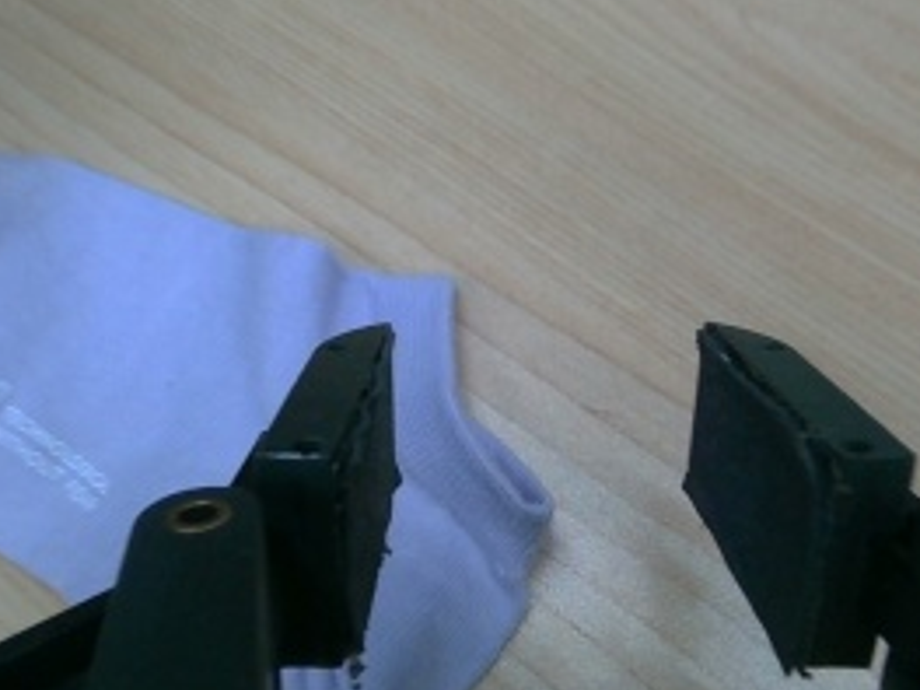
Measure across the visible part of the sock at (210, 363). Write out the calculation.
Physical size ≈ 8.2 cm
Endpoints: (55, 591), (296, 238)
Size in pixels = √((296 − 55)² + (591 − 238)²) = 427 px
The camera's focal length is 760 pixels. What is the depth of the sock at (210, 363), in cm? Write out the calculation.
Depth = focal length × physical size ÷ size in pixels = 760 × 8.2 ÷ 427 = 14.6 cm
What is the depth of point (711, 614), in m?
0.130
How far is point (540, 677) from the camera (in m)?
0.128
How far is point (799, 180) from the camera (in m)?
0.169
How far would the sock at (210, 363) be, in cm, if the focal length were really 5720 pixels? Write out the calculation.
Depth = focal length × physical size ÷ size in pixels = 5720 × 8.2 ÷ 427 = 109.8 cm
